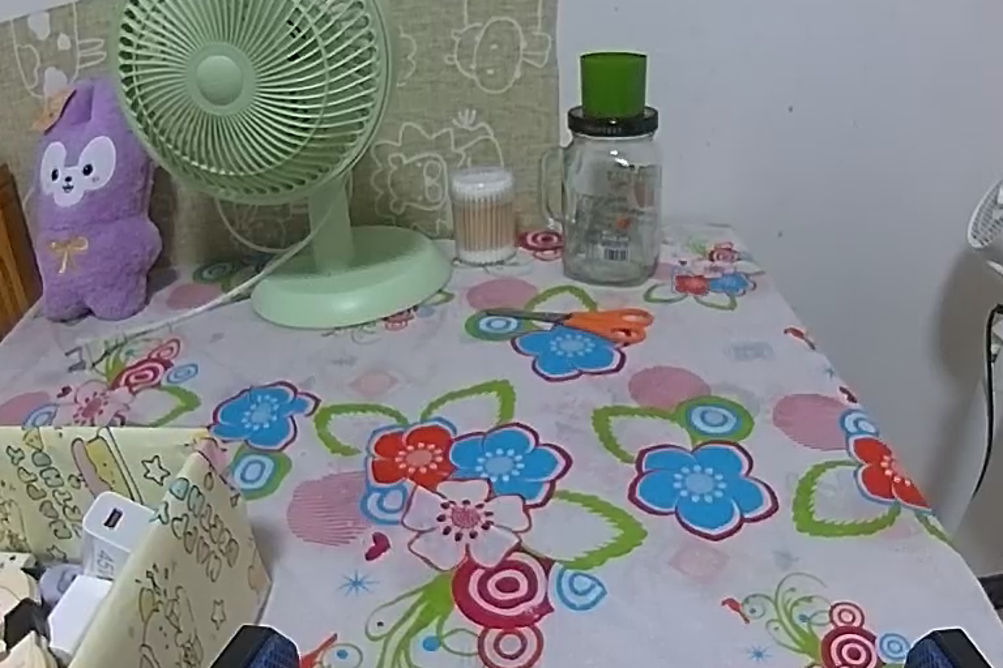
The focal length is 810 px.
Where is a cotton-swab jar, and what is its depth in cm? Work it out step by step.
Pixel: (486, 202)
Endpoints: (481, 167), (485, 263)
Size in pixels = √((485 − 481)² + (263 − 167)²) = 96 px
Real size ≈ 8.6 cm
Distance = focal length × real size / size in pixels = 810 × 8.6 / 96 = 72.6 cm
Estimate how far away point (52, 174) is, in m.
0.58
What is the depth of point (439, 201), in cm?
74.5
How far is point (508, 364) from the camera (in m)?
0.56
